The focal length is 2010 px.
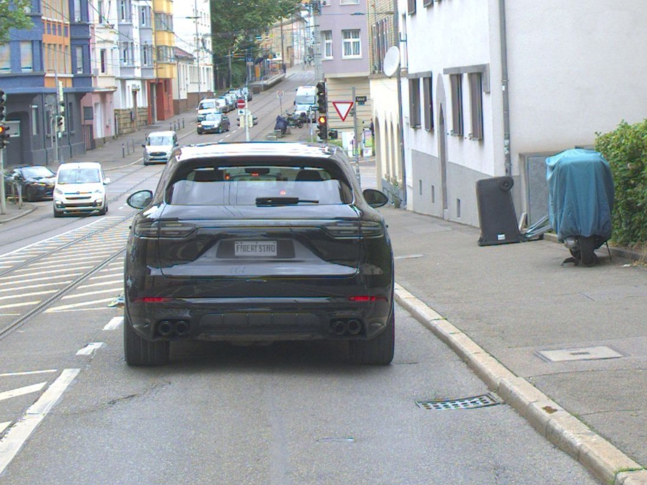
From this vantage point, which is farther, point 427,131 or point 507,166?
point 427,131

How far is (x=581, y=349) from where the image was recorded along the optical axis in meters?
14.7

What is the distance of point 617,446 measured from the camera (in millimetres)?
9856

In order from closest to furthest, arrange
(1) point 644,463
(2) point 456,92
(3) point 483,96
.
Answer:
1. (1) point 644,463
2. (3) point 483,96
3. (2) point 456,92

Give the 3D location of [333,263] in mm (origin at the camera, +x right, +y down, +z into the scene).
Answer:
(67, 144, 13662)

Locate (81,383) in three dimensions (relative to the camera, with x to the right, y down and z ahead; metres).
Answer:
(-1.67, 0.97, 13.86)

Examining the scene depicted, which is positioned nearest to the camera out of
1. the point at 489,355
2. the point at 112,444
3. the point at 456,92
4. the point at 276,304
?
the point at 112,444

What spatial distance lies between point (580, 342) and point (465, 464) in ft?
17.0

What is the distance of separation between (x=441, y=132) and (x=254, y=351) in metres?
35.4

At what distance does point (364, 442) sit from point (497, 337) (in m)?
5.47

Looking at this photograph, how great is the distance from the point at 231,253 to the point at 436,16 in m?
35.7

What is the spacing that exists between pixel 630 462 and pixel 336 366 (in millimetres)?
5402

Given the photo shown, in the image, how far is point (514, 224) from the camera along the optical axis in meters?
31.0

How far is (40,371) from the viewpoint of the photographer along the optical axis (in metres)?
14.8

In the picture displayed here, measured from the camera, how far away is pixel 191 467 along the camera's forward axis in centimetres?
1002

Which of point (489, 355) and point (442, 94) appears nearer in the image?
point (489, 355)

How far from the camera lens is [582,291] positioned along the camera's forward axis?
20.5 meters

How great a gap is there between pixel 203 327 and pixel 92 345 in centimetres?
328

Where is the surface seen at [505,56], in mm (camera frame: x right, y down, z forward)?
(3201, -3250, 35291)

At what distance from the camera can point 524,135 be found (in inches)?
1386

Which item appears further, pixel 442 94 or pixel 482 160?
pixel 442 94

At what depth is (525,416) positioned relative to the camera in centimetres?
1197

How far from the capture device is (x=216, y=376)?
14195 mm
